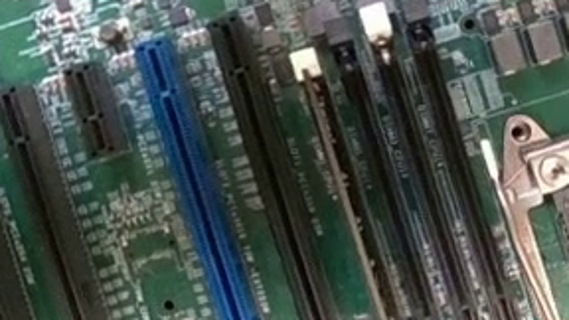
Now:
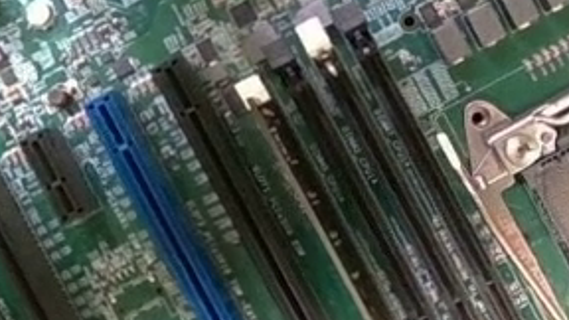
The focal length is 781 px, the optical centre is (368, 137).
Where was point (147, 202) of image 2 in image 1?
[178, 153]
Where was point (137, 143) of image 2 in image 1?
[179, 93]
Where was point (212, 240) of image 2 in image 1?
[233, 202]
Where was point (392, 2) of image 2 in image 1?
[455, 3]
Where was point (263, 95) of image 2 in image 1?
[316, 69]
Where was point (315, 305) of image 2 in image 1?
[323, 285]
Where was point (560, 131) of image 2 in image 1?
out of view
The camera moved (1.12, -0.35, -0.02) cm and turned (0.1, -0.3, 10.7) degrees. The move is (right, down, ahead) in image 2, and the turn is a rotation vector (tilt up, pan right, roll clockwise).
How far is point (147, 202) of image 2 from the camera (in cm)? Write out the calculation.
Match in image 1: (178, 153)
Lens distortion: small
With the camera's turn undone = (178, 153) rotated by (-0.1, 0.3, -10.7) degrees = (189, 189)
Disparity in x = 189 - 147 = 42 px
Pixels from centre = 189 - 368 = -179 px
Depth = (focal length × move right - pixels from centre × move ahead) / disparity = (781 × 1.12 - (-179) × (-0.02)) / 42 = (874.72 - 3.58) / 42 = 871.14 / 42 = 20.7 cm
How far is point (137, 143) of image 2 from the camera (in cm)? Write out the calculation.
Match in image 1: (179, 93)
Lens distortion: small
With the camera's turn undone = (179, 93) rotated by (-0.1, 0.3, -10.7) degrees = (179, 130)
Disparity in x = 179 - 137 = 42 px
Pixels from centre = 179 - 368 = -189 px
Depth = (focal length × move right - pixels from centre × move ahead) / disparity = (781 × 1.12 - (-189) × (-0.02)) / 42 = (874.72 - 3.78) / 42 = 870.94 / 42 = 20.7 cm
